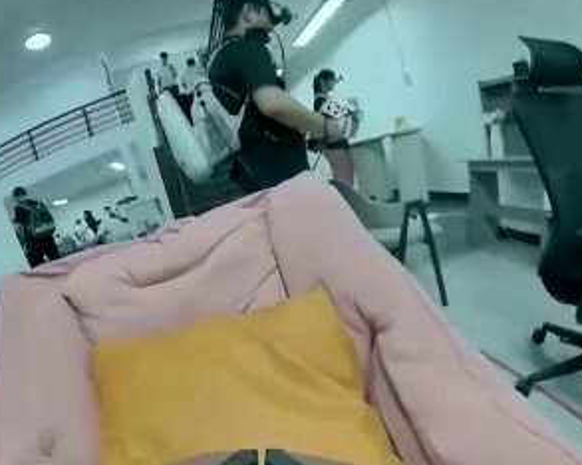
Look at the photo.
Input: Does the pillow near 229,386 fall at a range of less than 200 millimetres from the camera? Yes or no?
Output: no
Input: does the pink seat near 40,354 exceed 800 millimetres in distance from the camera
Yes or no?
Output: no
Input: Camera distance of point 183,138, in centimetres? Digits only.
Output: 118.0
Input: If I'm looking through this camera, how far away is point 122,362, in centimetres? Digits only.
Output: 33.1
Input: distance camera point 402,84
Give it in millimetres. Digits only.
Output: 3016
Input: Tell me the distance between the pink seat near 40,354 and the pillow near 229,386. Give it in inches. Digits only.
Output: 11.6
